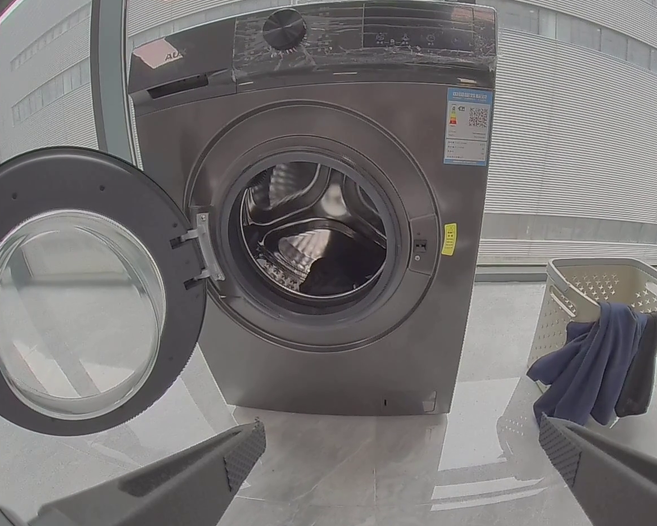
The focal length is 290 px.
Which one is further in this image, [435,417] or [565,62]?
[565,62]

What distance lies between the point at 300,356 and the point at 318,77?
0.517 m

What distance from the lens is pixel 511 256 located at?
1.229m

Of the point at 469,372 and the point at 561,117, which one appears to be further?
the point at 561,117

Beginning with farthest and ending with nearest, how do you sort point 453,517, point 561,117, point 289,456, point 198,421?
point 561,117 → point 198,421 → point 289,456 → point 453,517

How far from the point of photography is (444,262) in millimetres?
460

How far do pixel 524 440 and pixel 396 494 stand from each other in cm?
33.7

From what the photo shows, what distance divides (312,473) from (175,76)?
793 mm

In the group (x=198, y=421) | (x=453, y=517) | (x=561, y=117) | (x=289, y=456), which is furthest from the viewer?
(x=561, y=117)

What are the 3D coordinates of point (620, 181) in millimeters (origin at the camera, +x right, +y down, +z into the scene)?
(1402, -440, 948)

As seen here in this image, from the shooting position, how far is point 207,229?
525mm

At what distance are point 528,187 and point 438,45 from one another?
1.066 m

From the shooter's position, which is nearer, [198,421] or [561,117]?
[198,421]

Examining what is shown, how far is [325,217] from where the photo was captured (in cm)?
76.1

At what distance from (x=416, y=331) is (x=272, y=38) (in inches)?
21.37

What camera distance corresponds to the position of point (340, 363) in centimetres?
60.2

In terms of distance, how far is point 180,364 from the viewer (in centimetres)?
52.3

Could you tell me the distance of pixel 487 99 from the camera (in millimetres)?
342

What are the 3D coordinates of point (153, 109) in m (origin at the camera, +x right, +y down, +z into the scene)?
(-0.305, -0.255, 0.442)

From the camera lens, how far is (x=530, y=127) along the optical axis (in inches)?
38.36

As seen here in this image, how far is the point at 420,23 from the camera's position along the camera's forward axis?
0.315m

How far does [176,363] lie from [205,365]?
0.448 m

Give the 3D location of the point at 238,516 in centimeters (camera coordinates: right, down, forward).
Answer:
(-21.9, 51.8, 48.7)
